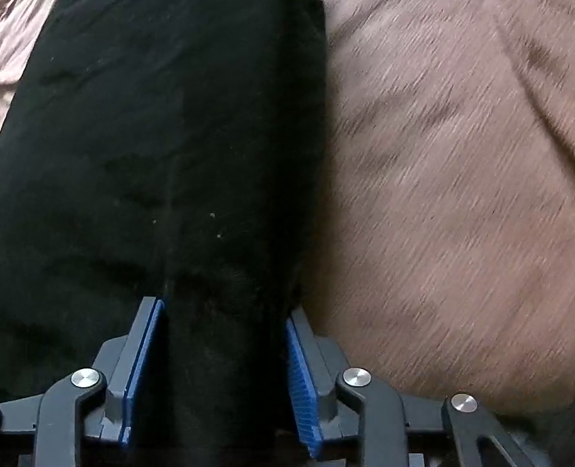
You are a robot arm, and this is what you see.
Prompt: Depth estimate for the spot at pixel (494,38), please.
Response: approximately 13.1cm

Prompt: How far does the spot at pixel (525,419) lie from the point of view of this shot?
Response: approximately 10.9cm

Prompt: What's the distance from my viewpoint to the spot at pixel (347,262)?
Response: approximately 14.6cm

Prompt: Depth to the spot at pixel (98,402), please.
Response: approximately 7.3cm

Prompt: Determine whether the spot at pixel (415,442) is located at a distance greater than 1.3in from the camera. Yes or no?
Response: yes

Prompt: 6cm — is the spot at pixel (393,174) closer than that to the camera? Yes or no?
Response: no

